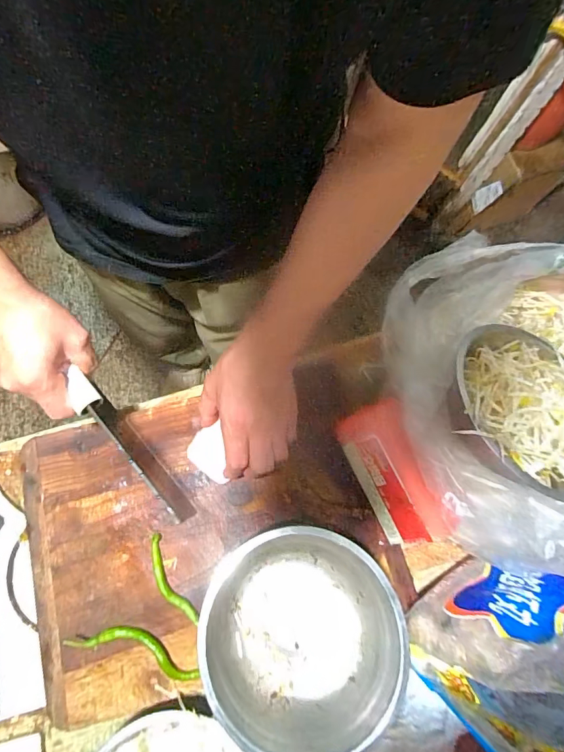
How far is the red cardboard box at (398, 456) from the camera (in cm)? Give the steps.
Edges: (365, 406), (429, 541)
Real span ~ 15.7 cm
Span in pixels = sqrt((429 - 365)**2 + (541 - 406)**2) = 149 px
Focal length ~ 410 px
Distance from the camera = focal length * real span / span in pixels = 410 * 15.7 / 149 = 43.2 cm
